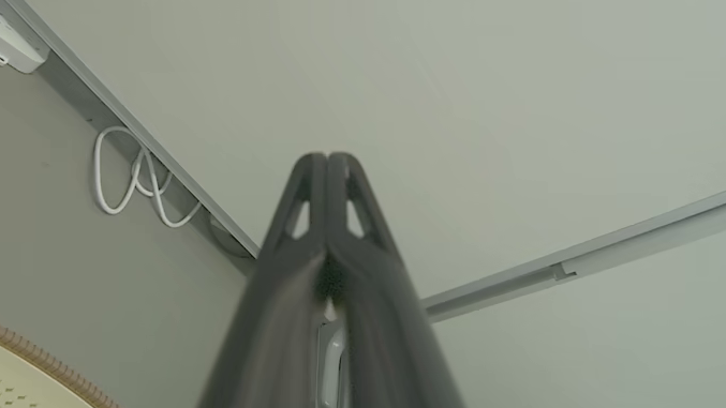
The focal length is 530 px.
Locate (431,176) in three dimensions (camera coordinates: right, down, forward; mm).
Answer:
(103, -43, 787)

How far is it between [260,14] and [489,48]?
295 mm

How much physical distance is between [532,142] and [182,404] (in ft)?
1.977

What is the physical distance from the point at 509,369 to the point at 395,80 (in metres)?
0.678

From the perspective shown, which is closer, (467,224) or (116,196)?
(116,196)

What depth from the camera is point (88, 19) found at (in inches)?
25.03

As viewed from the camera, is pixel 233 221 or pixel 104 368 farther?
pixel 233 221

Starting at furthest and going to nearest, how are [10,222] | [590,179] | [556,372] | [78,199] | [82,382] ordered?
1. [556,372]
2. [590,179]
3. [78,199]
4. [10,222]
5. [82,382]

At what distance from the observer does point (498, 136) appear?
2.424 feet

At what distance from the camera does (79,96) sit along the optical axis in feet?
2.487

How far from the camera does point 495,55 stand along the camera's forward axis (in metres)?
0.658

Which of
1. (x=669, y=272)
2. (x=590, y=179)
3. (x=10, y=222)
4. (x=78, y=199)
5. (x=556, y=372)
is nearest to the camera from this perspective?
(x=10, y=222)

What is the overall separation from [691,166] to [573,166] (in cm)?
16.8

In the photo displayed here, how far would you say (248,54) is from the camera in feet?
2.178

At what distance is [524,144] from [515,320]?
1.266ft

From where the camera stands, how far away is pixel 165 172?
87.1 cm

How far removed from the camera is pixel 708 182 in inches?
30.76

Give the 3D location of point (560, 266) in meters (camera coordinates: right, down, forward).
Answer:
(0.332, 0.102, 0.911)

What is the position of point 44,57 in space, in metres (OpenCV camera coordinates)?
(-0.442, -0.202, 0.685)

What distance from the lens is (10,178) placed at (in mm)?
618

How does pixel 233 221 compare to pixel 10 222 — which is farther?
pixel 233 221

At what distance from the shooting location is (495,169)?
0.776 m

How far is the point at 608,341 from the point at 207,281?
73.2 cm
